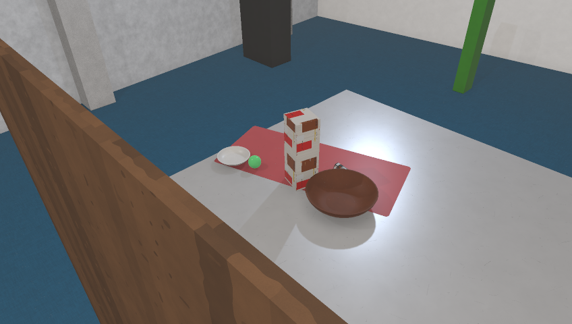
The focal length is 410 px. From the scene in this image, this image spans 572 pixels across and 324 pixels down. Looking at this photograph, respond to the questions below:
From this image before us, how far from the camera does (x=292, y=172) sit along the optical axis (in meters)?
1.151

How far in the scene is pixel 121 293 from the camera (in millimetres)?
668

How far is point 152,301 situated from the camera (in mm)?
503

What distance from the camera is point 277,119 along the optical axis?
273.6 centimetres

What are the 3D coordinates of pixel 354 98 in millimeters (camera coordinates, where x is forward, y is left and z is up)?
(1630, -273, 252)

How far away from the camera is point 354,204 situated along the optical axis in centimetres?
111.2

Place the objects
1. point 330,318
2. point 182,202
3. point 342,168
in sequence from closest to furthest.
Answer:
point 330,318 → point 182,202 → point 342,168

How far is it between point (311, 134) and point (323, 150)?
260 mm

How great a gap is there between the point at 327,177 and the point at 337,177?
0.030 meters

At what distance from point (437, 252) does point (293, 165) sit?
429 mm

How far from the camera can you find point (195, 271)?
1.046 ft

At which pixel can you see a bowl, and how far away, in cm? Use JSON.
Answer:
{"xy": [233, 155], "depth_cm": 130.8}

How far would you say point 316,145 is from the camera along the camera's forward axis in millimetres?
1108

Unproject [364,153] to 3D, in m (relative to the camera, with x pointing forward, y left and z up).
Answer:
(1.316, -0.253, 0.027)

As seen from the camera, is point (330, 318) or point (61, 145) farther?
point (61, 145)

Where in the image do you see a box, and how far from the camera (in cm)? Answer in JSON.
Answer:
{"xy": [301, 146], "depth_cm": 108.4}

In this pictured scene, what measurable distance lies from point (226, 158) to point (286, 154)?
23.7 centimetres

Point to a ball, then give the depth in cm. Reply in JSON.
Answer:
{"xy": [254, 161], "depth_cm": 123.2}

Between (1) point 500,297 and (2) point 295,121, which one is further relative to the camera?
(2) point 295,121

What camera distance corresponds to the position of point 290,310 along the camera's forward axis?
0.230m
